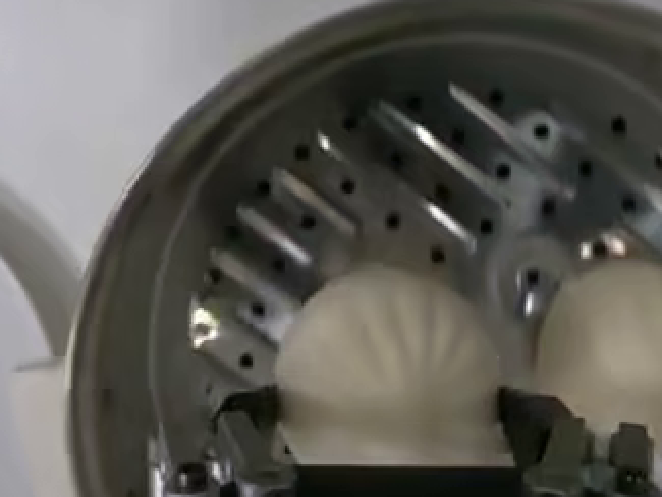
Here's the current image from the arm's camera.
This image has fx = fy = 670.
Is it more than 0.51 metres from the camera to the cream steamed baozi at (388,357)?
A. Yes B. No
B
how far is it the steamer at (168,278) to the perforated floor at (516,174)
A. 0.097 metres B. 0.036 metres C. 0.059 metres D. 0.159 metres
D
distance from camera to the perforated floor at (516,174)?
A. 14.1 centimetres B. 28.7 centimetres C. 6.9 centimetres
B
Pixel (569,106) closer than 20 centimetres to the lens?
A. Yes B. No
B
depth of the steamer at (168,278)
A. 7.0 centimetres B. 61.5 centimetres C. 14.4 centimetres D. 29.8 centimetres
D
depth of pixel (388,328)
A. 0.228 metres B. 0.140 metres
A
